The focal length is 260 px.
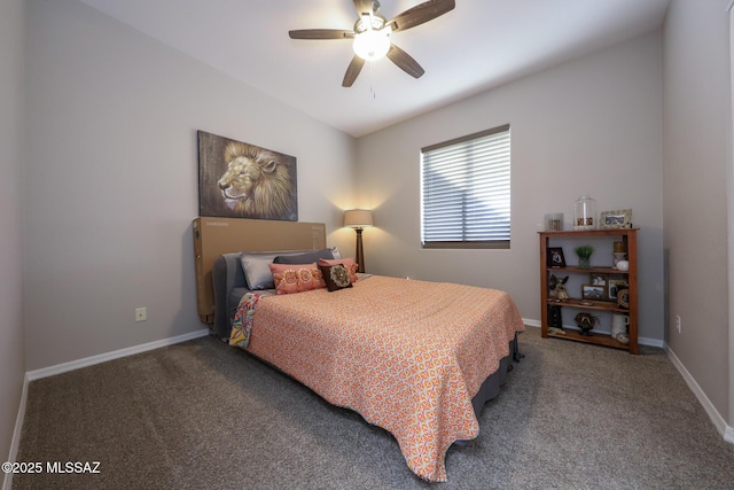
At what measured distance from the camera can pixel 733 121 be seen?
3.88 ft

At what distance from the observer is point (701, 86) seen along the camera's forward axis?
4.91ft

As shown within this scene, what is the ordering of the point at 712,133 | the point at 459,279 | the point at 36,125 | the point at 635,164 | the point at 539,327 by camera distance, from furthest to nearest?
the point at 459,279
the point at 539,327
the point at 635,164
the point at 36,125
the point at 712,133

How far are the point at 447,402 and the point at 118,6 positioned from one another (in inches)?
139

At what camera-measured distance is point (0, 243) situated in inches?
41.3

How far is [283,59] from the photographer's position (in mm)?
2551

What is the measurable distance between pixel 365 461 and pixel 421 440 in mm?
348

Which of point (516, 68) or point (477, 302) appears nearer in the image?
point (477, 302)

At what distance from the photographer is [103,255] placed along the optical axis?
82.2 inches

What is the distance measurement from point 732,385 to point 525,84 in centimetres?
291

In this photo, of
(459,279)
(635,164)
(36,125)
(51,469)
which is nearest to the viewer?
(51,469)

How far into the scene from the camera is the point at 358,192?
4.45 meters

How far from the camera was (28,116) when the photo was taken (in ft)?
5.88

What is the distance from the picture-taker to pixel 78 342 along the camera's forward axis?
6.53 ft

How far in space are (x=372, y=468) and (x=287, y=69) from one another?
334 cm

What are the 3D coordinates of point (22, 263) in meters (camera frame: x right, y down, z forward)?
(-2.28, 0.12, 1.71)

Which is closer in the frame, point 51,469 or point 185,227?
point 51,469

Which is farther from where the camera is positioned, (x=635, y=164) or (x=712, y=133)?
(x=635, y=164)

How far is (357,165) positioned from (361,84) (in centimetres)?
159

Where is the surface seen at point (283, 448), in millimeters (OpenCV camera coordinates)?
(-397, 970, 1229)

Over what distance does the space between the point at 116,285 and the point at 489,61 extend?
3986 millimetres

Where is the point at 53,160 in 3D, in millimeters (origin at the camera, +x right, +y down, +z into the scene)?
(-2291, -620, 1880)

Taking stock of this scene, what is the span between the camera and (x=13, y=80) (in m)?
1.39
